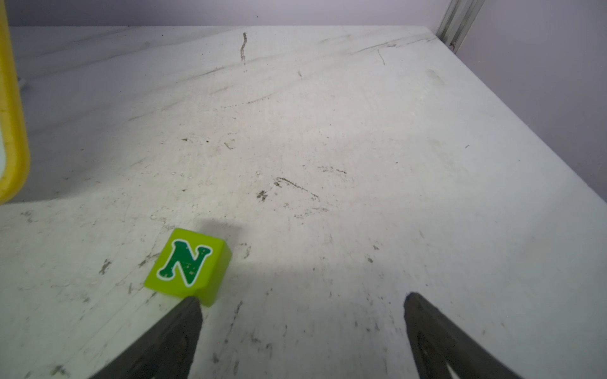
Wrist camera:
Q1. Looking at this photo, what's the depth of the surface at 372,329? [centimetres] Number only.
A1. 10.9

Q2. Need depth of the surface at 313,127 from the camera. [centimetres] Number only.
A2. 19.5

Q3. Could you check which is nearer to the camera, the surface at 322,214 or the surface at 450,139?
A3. surface at 322,214

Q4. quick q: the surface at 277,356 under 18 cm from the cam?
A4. Yes

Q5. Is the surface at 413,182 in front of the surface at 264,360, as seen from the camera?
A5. No

